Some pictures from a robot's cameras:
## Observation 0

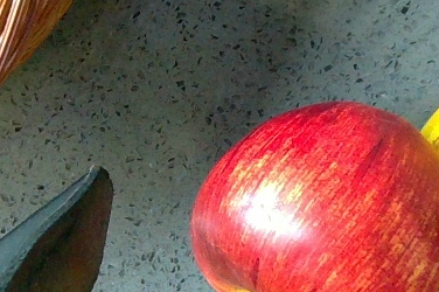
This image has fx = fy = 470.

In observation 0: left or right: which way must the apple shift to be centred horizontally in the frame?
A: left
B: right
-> A
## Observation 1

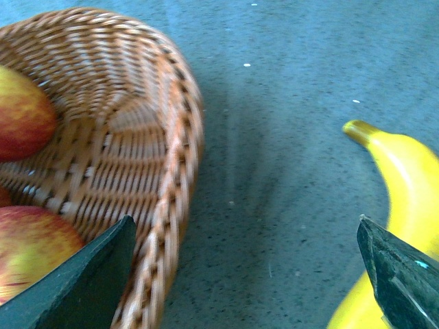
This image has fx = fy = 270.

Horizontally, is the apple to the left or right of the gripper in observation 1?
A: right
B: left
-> B
